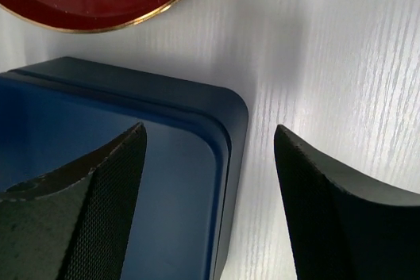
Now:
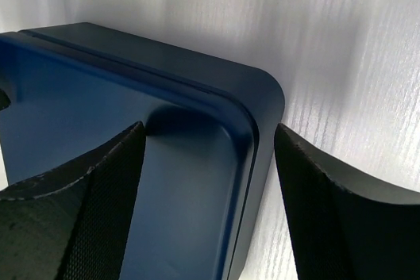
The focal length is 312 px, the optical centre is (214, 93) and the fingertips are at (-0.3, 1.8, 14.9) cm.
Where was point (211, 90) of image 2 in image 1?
[189, 109]
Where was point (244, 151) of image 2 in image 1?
[221, 159]
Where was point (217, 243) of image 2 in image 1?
[204, 241]
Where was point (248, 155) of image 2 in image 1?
[224, 161]
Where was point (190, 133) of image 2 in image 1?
[175, 148]
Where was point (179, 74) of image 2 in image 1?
[158, 98]
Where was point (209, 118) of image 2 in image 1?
[190, 134]
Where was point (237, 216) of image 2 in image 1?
[219, 215]
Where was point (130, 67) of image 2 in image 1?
[116, 96]
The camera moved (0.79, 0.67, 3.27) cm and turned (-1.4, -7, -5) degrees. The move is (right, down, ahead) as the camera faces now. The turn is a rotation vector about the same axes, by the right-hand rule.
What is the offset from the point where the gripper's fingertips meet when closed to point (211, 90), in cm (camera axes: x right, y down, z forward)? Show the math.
Match in image 1: (189, 109)
Lens distortion: small, but there's too little parallax to triangulate reliably
Depth ≈ 15.0 cm
Right of the camera = (x − centre x) × depth / focal length = (211 − 214) × 15.0 / 312 = -0.1 cm
Down from the camera = (y − centre y) × depth / focal length = (90 − 93) × 15.0 / 312 = -0.1 cm
Offset = (right, down, depth) − fingertips = (-0.1, -0.1, 15.0) − (-0.3, 1.8, 14.9) = (0.2, -1.9, 0.1) cm
Would closing now pinch that exact spot? no
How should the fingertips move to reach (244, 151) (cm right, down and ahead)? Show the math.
Match in image 1: (221, 159)
Lens distortion: small, but there's too little parallax to triangulate reliably
Depth ≈ 13.6 cm
Right of the camera = (x − centre x) × depth / focal length = (244 − 214) × 13.6 / 312 = 1.3 cm
Down from the camera = (y − centre y) × depth / focal length = (151 − 93) × 13.6 / 312 = 2.5 cm
Offset = (right, down, depth) − fingertips = (1.3, 2.5, 13.6) − (-0.3, 1.8, 14.9) = (1.6, 0.7, -1.3) cm
Would closing now pinch that exact spot? yes
